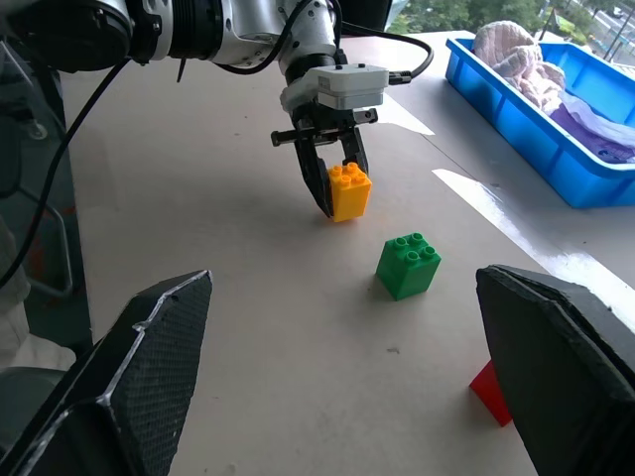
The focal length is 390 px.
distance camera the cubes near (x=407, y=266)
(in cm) 27.5 centimeters
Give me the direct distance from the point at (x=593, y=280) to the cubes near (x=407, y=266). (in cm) 19.7 centimeters
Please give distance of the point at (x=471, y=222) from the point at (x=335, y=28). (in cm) 22.1 centimeters
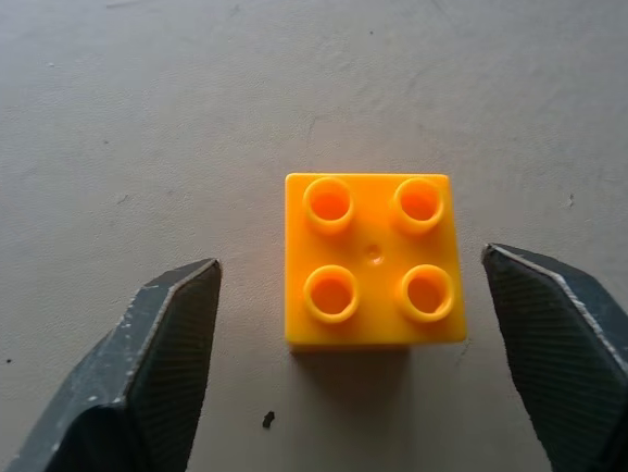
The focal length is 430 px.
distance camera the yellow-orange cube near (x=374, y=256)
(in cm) 9.1 centimeters
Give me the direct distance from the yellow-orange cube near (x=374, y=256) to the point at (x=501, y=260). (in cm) 2.8 centimeters
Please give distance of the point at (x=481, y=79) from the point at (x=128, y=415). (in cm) 14.4 centimeters
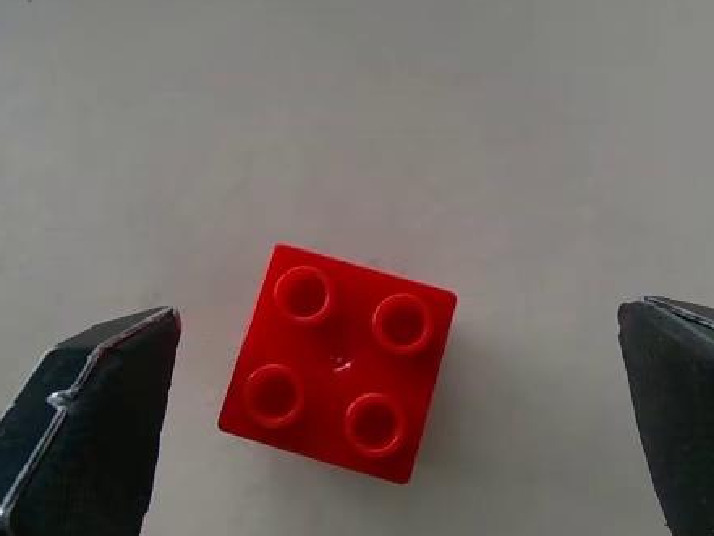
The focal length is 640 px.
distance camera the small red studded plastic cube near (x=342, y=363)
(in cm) 10.4 centimeters
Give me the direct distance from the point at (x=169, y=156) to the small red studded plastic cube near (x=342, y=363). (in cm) 6.9 centimeters
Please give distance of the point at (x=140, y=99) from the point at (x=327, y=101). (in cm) 4.4 centimeters
